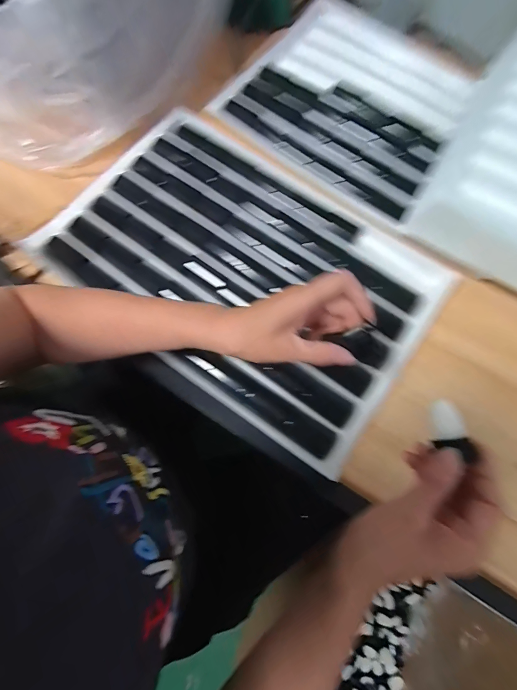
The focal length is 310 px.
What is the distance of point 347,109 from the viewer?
0.50m

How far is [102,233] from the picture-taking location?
1.414ft

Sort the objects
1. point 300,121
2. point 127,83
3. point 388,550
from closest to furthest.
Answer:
point 388,550 < point 127,83 < point 300,121

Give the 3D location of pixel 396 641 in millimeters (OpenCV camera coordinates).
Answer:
(338, 728, 751)

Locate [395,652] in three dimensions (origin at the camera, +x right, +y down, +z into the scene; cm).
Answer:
(33.1, 74.2, 73.9)

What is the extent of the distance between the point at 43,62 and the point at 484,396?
0.70 metres

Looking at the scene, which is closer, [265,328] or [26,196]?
[265,328]

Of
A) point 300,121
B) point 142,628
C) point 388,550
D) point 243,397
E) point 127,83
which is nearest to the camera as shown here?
point 142,628

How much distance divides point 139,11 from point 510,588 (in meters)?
0.83

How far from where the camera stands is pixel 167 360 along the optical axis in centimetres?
38.0

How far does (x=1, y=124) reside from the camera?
43.1 cm

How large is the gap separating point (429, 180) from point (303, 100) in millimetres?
250

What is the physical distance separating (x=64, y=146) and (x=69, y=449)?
451 mm

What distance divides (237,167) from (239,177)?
0.065 ft

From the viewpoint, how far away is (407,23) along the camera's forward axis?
540mm

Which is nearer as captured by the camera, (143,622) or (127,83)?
(143,622)

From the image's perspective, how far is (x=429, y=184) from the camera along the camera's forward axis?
1.410ft

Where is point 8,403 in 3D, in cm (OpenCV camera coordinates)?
(-20.1, 4.7, 24.6)

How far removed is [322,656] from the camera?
0.24m

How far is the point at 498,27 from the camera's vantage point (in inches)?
23.18

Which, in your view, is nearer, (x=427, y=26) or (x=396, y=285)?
(x=396, y=285)

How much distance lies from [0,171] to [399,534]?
682 millimetres

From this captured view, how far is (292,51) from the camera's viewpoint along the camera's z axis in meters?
0.53
